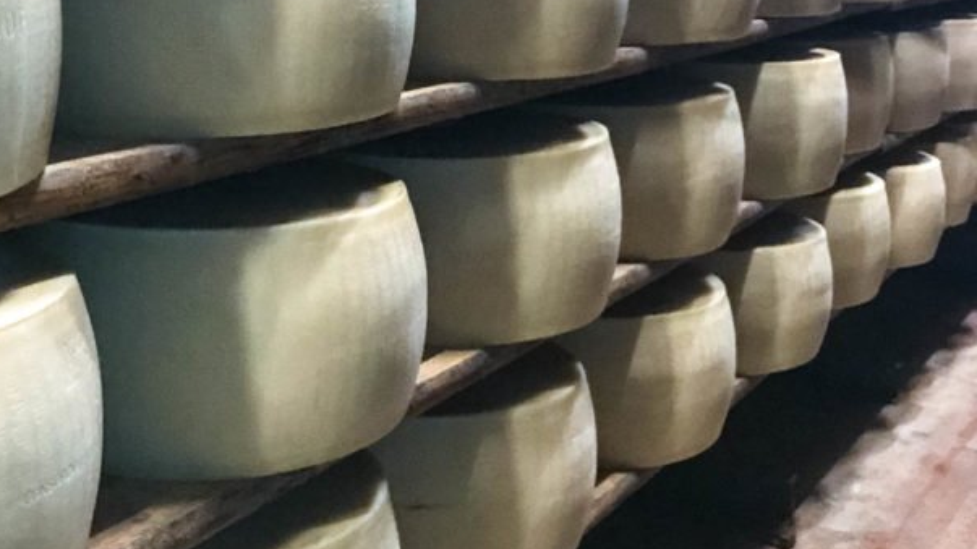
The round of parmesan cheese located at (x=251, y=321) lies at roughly 2161 mm from the camera.
